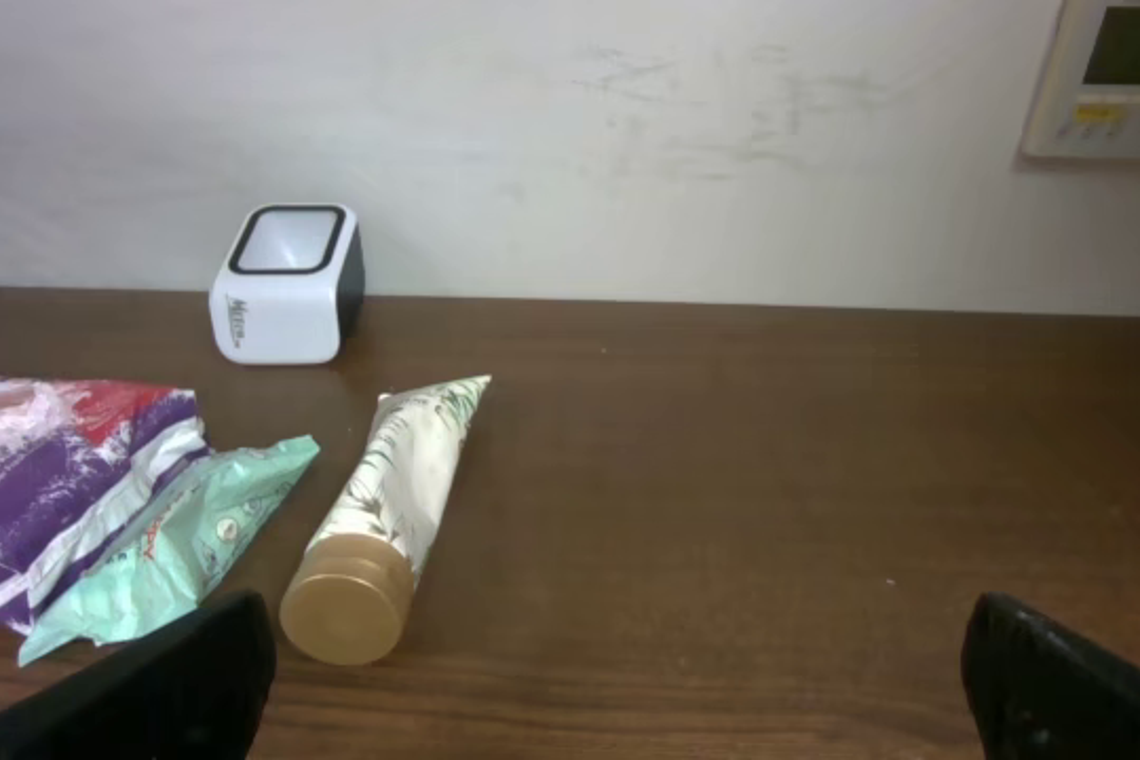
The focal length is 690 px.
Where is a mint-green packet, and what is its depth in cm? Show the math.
Pixel: (163, 566)
Endpoints: (135, 523), (207, 592)
Span in pixels = √((207 − 135)² + (592 − 523)²) = 100 px
Physical span ≈ 4.4 cm
Depth = focal length × physical span ÷ span in pixels = 690 × 4.4 ÷ 100 = 30.4 cm
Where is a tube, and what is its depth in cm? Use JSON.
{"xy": [351, 590], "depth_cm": 26.8}
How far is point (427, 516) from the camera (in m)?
0.337
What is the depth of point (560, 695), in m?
0.276
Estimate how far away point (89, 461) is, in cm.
31.1
